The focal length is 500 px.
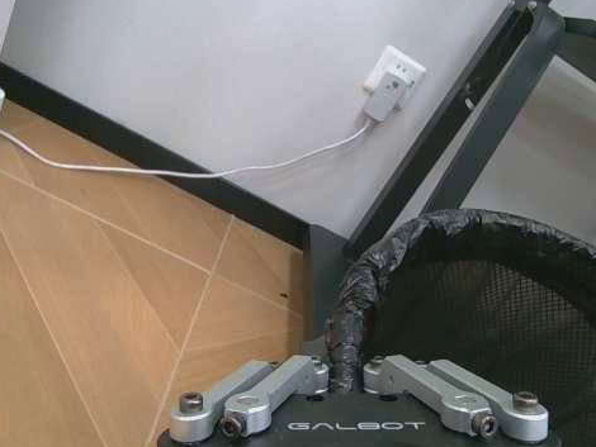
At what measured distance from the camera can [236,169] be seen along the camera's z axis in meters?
0.998

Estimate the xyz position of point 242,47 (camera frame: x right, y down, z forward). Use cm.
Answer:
(-9.8, -31.7, 90.4)

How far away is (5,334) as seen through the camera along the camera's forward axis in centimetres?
53.3

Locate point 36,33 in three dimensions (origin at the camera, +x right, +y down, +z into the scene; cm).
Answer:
(-46.8, -34.1, 90.9)

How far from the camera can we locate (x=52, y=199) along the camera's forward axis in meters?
0.772

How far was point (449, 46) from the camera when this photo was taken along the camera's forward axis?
88.5 cm

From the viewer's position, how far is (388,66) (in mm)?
899

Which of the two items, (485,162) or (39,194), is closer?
(485,162)

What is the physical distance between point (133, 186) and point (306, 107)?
0.352 m

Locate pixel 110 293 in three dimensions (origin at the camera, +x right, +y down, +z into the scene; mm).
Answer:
(-248, 93, 668)

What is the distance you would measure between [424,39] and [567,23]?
0.281 metres

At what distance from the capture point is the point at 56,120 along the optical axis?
3.165ft

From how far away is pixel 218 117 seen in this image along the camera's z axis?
959 mm

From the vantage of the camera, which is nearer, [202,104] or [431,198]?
[431,198]

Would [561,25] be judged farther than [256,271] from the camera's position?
No

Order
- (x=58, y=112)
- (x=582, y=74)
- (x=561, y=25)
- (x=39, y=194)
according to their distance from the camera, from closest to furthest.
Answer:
(x=561, y=25)
(x=39, y=194)
(x=582, y=74)
(x=58, y=112)

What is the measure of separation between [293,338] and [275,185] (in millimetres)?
343

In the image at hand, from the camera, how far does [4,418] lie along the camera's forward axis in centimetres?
45.8

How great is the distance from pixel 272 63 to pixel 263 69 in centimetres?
1.9

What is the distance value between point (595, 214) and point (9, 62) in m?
1.180

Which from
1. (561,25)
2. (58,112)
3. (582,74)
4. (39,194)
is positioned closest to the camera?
(561,25)

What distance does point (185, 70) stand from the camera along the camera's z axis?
0.925m

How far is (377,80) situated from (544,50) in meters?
0.326
